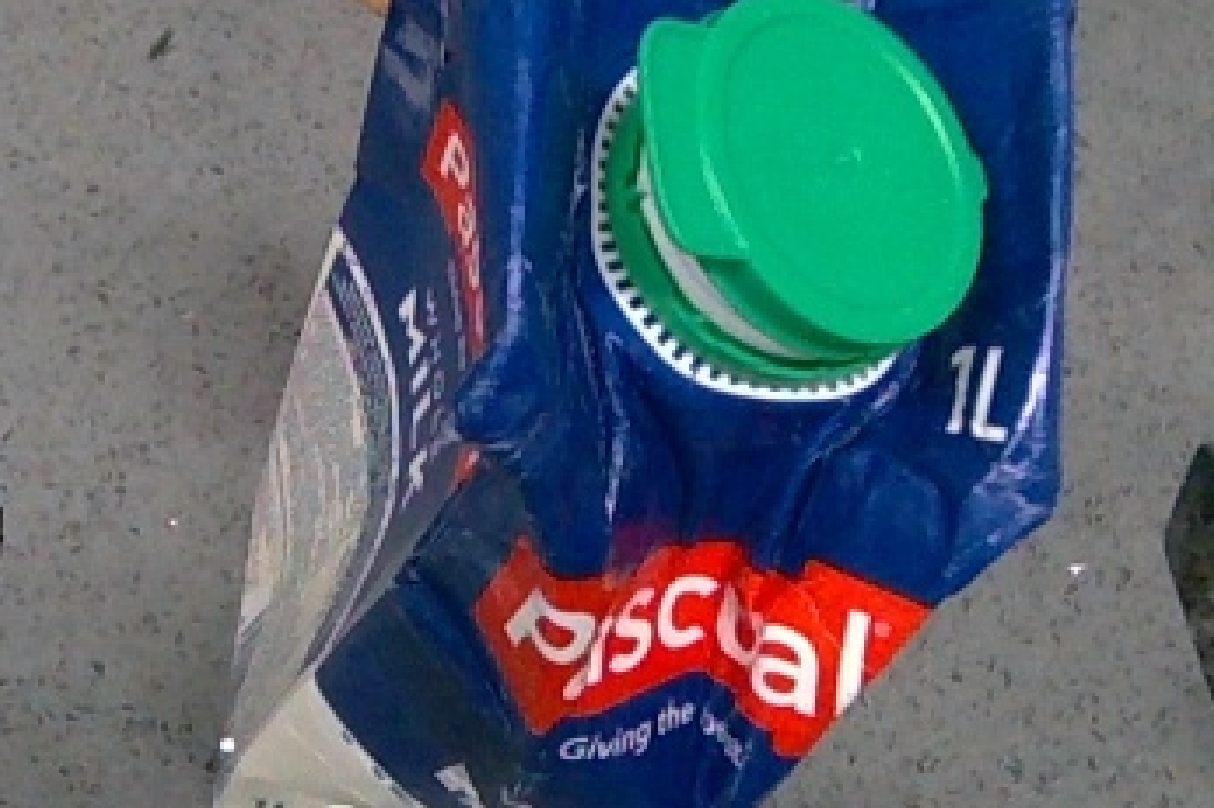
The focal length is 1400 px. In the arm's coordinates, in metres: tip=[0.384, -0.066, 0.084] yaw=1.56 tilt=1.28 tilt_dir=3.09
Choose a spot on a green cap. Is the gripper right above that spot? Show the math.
Green cap: pixel (813, 162)
Where the gripper would land: (543, 585)
Gap right in the image ≈ 0.016 m
Gap up in the image ≈ 0.023 m
Image right, in the arm's axes = (cos(yaw), sin(yaw)) = (cos(1.56), sin(1.56)) = (0.011, 1.000)
Image up, in the arm's axes = (-sin(yaw), cos(yaw)) = (-1.000, 0.011)
Move = gap right × image right + gap up × image up = 0.016 × (0.011, 1.000) + 0.023 × (-1.000, 0.011) = (-0.023, 0.016) m
Goal = tip + move = (0.384, -0.066) + (-0.023, 0.016) = (0.361, -0.050) m
Distance to move = √((-0.023)² + 0.016²) = 0.028 m
Lined up (within 0.02 m)? 0.028 ≥ 0.02, so no
